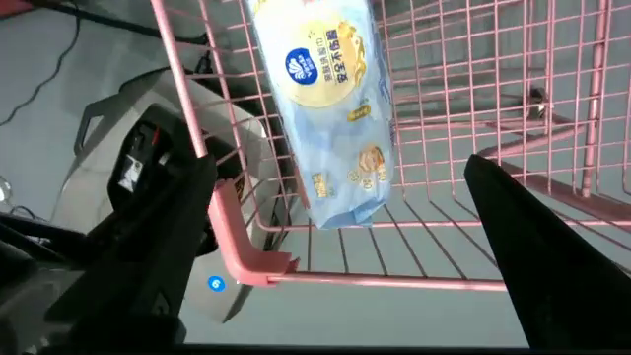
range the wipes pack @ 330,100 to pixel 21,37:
125.7 centimeters
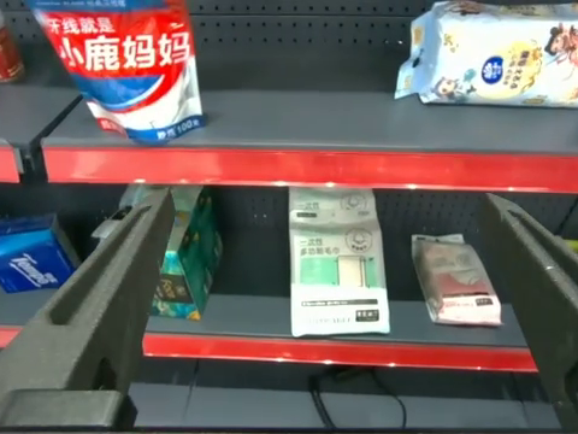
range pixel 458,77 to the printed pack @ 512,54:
6.1 centimeters
